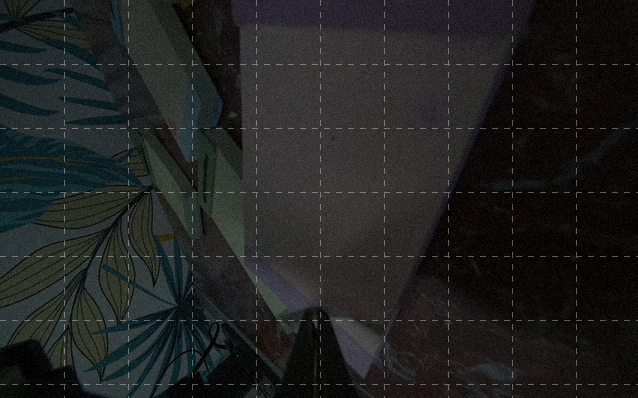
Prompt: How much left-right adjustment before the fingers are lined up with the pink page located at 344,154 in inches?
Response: right 0.4

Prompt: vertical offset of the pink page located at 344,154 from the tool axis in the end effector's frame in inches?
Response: up 2.6

